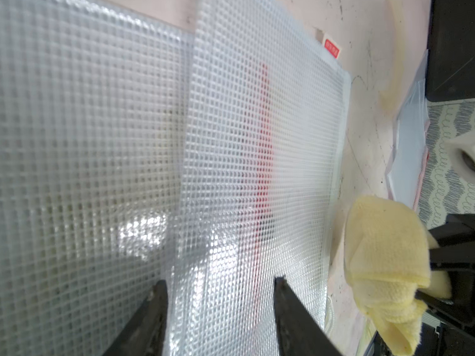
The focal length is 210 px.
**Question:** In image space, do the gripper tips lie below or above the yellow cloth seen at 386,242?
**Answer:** The gripper tips appear below the yellow cloth seen at 386,242 in the photo.

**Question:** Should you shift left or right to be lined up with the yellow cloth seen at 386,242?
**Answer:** Right, I think.

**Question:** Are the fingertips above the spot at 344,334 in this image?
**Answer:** Yes.

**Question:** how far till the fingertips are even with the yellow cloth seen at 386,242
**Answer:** That'd be 5 centimetres.

